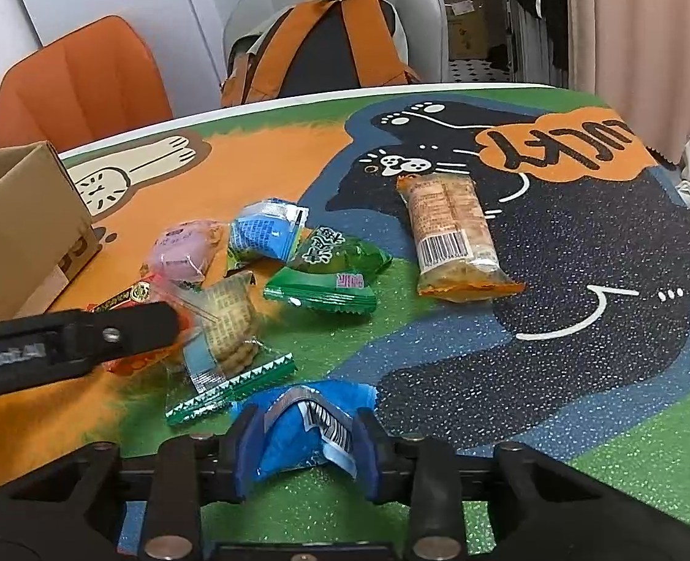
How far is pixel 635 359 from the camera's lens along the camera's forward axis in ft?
0.59

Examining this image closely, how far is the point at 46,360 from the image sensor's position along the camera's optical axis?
0.369ft

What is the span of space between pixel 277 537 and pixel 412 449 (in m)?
0.09

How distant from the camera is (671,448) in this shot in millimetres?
146

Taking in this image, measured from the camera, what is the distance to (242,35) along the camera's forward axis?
82.7 centimetres

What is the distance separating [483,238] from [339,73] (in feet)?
1.82

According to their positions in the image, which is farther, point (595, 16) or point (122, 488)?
point (595, 16)

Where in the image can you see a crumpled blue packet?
(308, 428)

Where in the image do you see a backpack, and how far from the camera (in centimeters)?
[333, 48], 68.8 centimeters

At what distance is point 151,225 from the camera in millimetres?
340

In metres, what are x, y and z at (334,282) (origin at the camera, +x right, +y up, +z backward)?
(-0.005, -0.001, -0.216)

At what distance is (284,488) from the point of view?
0.17 metres

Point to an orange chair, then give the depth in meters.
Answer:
(83, 80), 0.941 meters

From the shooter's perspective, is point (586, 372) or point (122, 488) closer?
point (122, 488)

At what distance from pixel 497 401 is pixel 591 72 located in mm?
1535

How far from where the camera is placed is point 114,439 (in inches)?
7.81

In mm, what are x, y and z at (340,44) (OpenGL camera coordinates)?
(-1, 389, -685)

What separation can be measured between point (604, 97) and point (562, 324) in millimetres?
1542

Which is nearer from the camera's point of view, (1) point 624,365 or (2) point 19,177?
(1) point 624,365

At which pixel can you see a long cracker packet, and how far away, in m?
(453, 236), 0.225 m

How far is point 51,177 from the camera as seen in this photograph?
0.27 m
